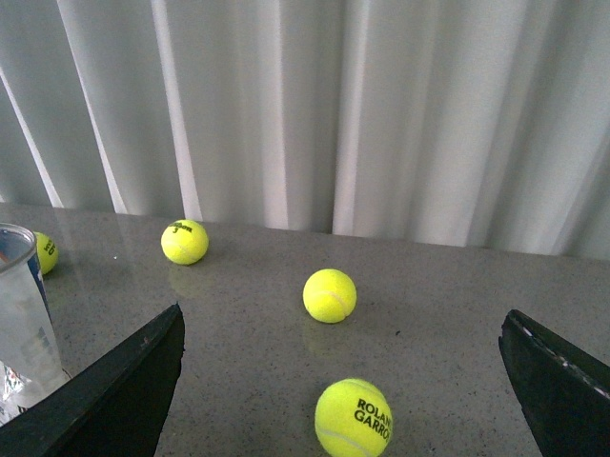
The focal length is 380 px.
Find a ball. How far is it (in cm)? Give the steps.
Position in the image: (355, 424)
Endpoints: (315, 417), (392, 417)
Span in the image = 392 - 315 = 77 px
Actual span ≈ 6.4 cm
Distance = focal length × actual span / span in the image = 380 × 6.4 / 77 = 31.6 cm
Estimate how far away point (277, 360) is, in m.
0.431
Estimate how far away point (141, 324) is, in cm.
47.7
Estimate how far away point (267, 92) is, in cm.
56.9
